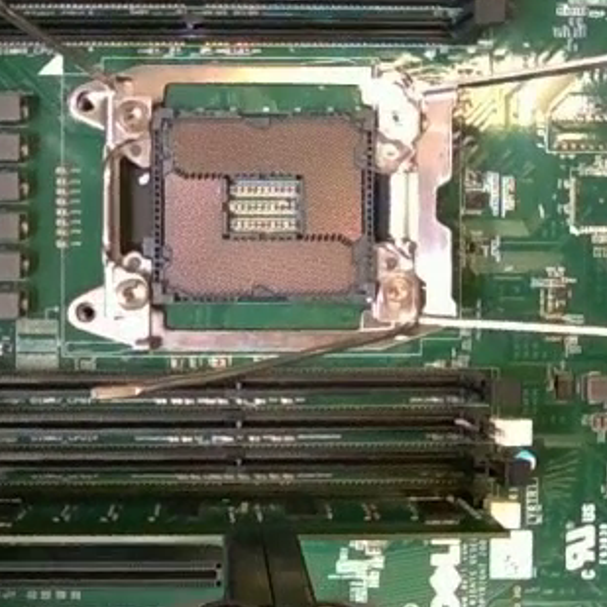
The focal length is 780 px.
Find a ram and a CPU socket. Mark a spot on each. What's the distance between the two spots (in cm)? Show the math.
Ram: pixel (89, 513), depth ~ 19.2 cm
CPU socket: pixel (254, 205), depth ~ 20.7 cm
Gap across the image ~ 8.8 cm
Depth gap = 20.7 - 19.2 = 1.5 cm
Total distance = sqrt(gap across the image**2 + depth gap**2) = sqrt(8.8**2 + 1.5**2) = 8.9 cm
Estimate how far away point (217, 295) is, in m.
0.207
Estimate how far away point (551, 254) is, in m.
0.209
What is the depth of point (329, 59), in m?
0.208
